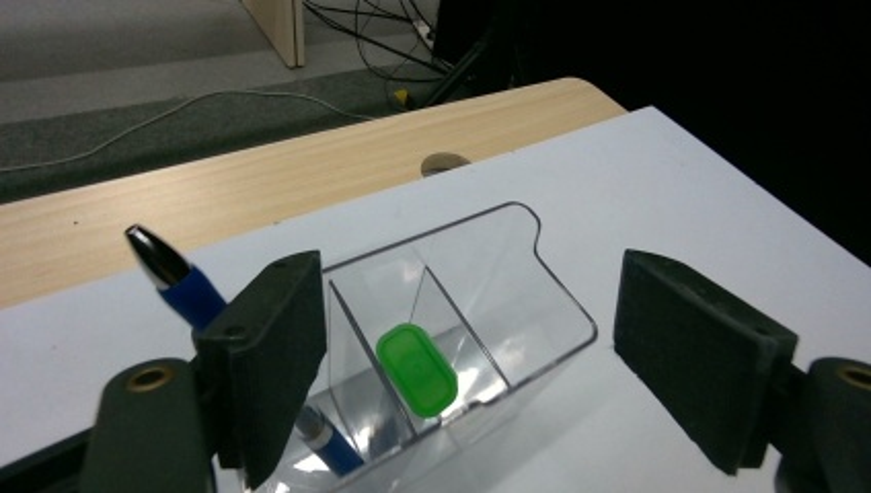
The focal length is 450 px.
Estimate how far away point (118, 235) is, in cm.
27.8
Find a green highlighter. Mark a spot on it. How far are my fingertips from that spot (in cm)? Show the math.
Where the fingertips would meet: pixel (473, 276), depth ~ 11.4 cm
Green highlighter: pixel (422, 374), depth ~ 11.6 cm
Ahead = object depth - fingertip depth = 11.6 - 11.4 = 0.2 cm
Right of the fingertips ~ -1.3 cm
Down from the fingertips ~ 2.6 cm
Straight-line distance = sqrt(ahead**2 + right**2 + down**2) = sqrt(0.2**2 + (-1.3)**2 + 2.6**2) = 2.9 cm
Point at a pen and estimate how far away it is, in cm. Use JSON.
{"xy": [190, 292], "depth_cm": 11.3}
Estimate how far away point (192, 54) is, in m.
1.50
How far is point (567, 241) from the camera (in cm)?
31.8
